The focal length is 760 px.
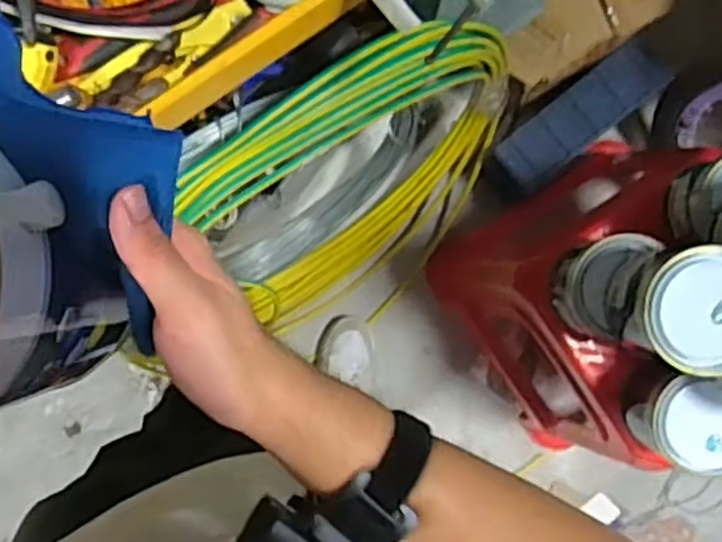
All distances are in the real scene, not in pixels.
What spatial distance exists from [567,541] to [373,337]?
95.4 centimetres

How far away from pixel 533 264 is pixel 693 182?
0.189 m

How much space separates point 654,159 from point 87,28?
897 millimetres

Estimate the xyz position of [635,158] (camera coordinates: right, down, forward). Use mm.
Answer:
(435, -178, 1233)

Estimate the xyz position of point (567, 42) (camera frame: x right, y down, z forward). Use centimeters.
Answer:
(27.5, -30.6, 103.7)

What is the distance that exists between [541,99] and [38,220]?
3.121ft

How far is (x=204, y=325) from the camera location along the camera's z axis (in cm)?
31.1

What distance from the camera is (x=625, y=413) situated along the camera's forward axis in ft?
2.764

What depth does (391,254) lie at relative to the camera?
1.279 metres

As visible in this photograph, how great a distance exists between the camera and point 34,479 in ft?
4.383

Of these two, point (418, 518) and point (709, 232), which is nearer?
point (418, 518)

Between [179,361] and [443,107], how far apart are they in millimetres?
1031

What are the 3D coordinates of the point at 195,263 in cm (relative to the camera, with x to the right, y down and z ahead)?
(-7.2, -0.3, 32.4)

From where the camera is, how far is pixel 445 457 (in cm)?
35.2

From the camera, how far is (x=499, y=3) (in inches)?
42.18

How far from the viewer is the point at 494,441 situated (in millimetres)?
1309

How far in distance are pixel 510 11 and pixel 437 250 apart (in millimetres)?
401

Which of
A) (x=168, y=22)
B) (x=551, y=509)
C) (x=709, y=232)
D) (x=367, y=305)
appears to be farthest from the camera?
(x=367, y=305)

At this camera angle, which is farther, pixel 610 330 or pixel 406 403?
pixel 406 403

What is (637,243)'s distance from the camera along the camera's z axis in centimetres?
74.6

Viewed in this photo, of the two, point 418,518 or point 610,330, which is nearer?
point 418,518

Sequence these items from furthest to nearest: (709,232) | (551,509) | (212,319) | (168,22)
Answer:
1. (709,232)
2. (168,22)
3. (551,509)
4. (212,319)

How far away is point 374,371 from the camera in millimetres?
1286
